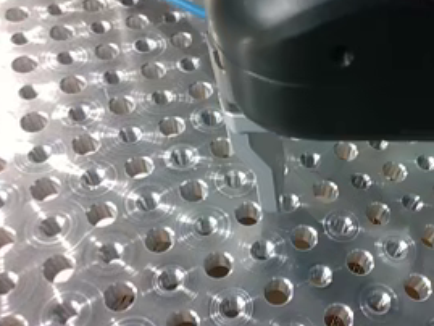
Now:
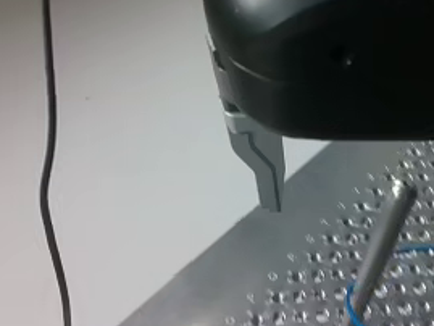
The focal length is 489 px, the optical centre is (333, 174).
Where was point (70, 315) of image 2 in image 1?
out of view
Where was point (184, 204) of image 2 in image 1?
out of view
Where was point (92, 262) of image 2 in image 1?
out of view
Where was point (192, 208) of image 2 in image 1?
out of view
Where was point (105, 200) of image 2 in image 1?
out of view
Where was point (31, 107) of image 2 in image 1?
out of view
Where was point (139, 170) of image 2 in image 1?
out of view
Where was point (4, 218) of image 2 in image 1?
out of view
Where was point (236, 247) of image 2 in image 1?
out of view
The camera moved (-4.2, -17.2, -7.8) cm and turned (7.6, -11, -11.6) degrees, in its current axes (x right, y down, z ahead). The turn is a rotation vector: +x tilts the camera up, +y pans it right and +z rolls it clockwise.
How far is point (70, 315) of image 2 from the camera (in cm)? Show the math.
Same point in image 1: out of view, so can't triangulate
Depth by eye ≈ 30.6 cm
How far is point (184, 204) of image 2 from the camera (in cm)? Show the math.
Same point in image 1: out of view, so can't triangulate
Depth by eye ≈ 36.7 cm
